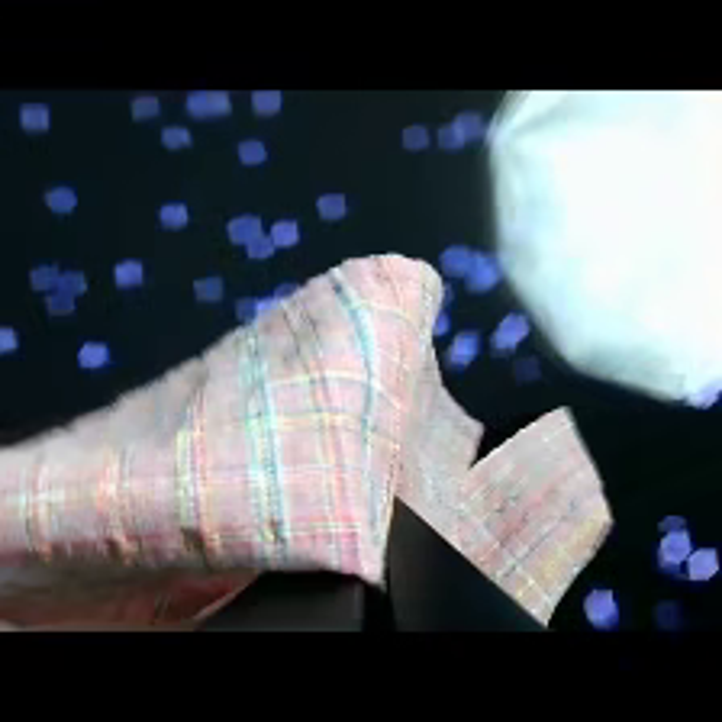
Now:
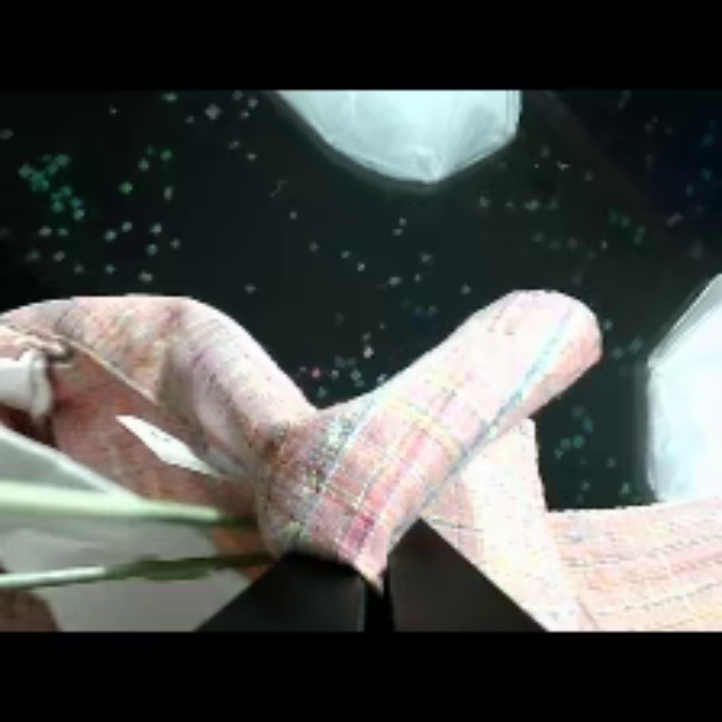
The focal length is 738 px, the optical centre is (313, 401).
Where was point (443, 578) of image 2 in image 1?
on the gripper
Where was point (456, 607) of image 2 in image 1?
on the gripper
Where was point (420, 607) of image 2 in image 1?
on the gripper
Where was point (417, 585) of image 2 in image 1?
on the gripper
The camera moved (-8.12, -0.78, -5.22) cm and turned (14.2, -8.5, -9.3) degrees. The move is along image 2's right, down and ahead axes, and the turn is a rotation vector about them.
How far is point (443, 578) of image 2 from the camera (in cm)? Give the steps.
In image 1: it moves with the camera, so can't triangulate
Depth ≈ 11.9 cm
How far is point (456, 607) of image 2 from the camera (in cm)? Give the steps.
In image 1: it moves with the camera, so can't triangulate
Depth ≈ 10.9 cm
